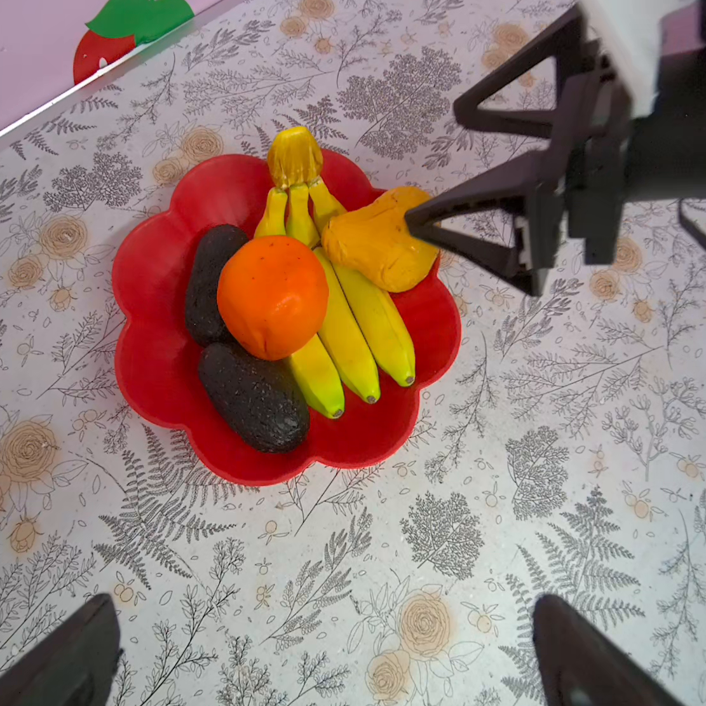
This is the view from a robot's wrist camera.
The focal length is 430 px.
Operator: Not the length, the width: how wide is the orange seen at 273,279?
(1) 7.4cm
(2) 13.1cm
Robot: 1
Operator: Please estimate the real-world length of the avocado seen at 252,387, taking its longest visible dimension.
(1) 0.8cm
(2) 1.7cm
(3) 8.1cm
(4) 3.7cm
Robot: 3
Operator: the orange seen at 273,279 or the fruit bowl seen at 222,189 nearer to camera
(1) the fruit bowl
(2) the orange
Robot: 2
